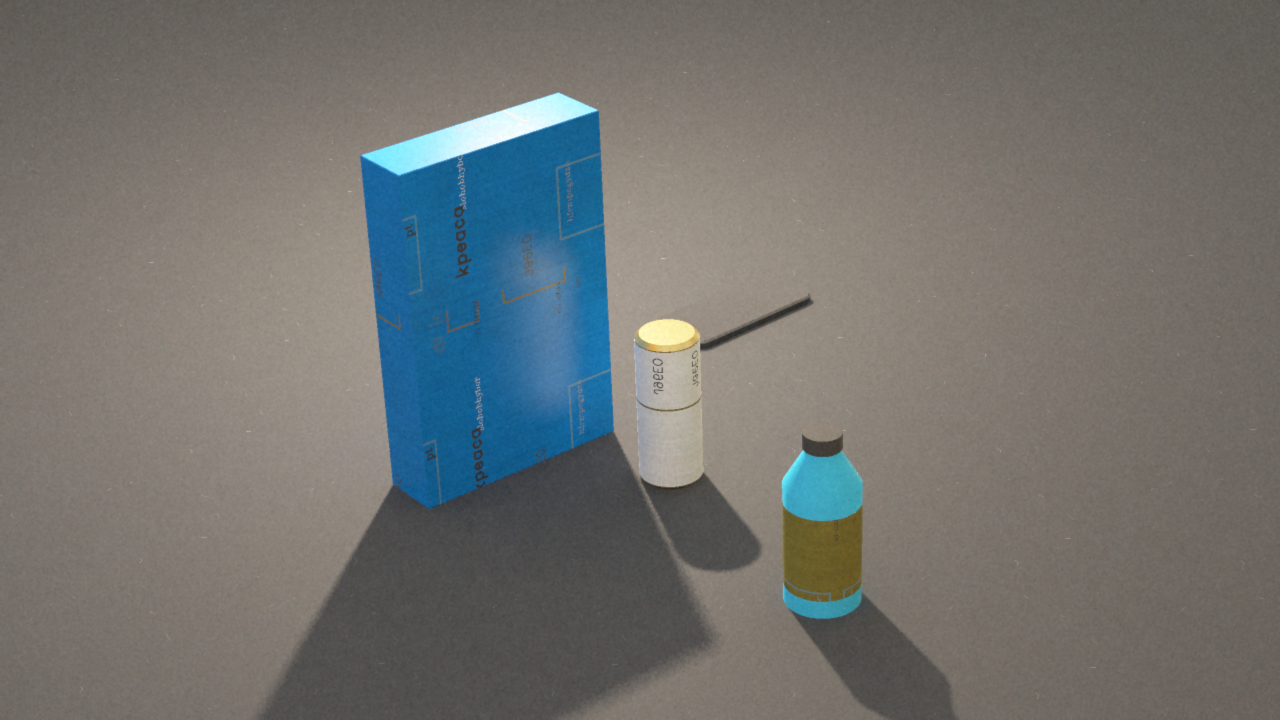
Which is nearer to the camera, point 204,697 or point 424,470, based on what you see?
point 204,697

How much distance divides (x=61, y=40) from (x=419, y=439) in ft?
4.24

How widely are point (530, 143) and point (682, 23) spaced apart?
1.12 metres

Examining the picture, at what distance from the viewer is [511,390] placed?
1.89 metres

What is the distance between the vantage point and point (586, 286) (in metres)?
1.90

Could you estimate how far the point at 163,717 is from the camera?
64.68 inches

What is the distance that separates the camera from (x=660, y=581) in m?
1.77

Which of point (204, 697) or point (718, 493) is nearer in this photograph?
point (204, 697)

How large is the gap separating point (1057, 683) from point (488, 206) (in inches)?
22.41

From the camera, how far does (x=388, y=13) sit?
2968 millimetres

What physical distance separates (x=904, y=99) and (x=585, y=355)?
84.4cm

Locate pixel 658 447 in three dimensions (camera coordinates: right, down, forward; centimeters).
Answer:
(1.5, 7.1, 187.4)

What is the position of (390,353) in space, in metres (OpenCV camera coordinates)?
(-0.200, -0.005, 1.846)

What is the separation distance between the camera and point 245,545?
1.84 metres

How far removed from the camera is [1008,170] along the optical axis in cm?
245.0

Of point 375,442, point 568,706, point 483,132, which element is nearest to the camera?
point 568,706

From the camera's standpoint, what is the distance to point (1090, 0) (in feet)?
9.57
